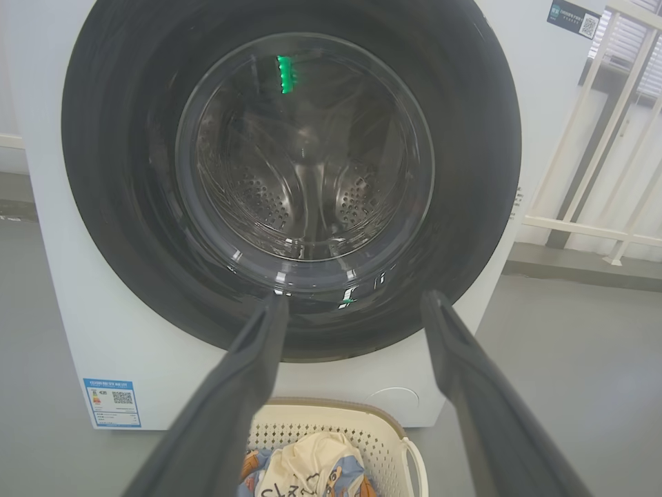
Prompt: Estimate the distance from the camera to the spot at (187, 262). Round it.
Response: 17 in

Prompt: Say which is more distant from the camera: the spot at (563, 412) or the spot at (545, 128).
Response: the spot at (563, 412)

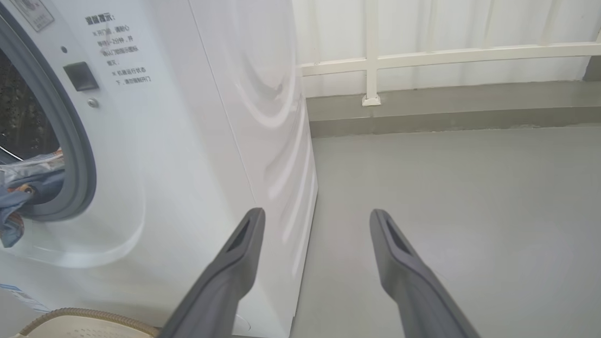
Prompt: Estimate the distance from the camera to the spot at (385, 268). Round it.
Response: 3 in

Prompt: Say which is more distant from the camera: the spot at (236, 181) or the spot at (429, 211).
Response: the spot at (429, 211)

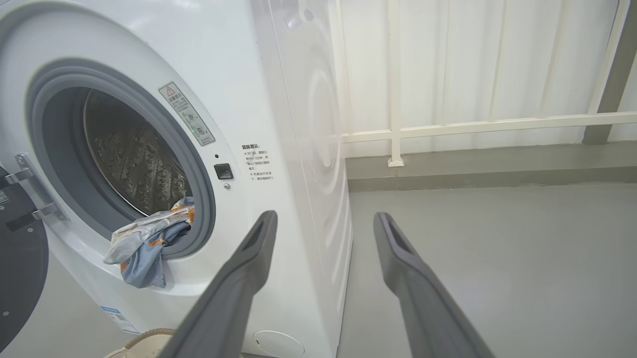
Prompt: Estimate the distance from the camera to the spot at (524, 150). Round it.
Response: 44 in

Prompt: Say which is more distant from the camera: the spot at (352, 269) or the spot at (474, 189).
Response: the spot at (474, 189)

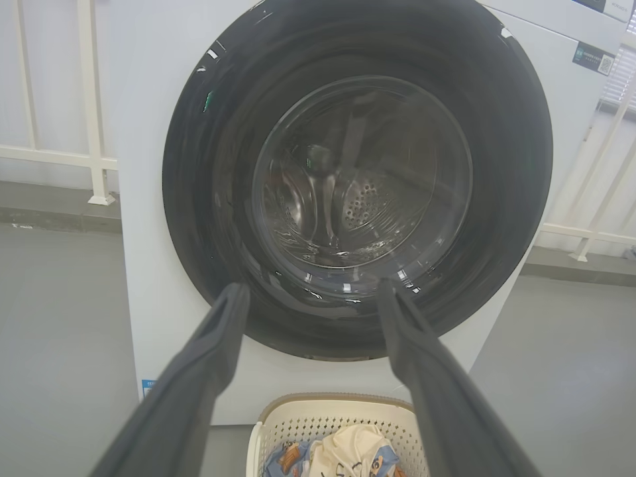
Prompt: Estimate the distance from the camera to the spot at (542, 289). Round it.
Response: 56 in

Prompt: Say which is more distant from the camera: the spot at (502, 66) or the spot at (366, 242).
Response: the spot at (366, 242)

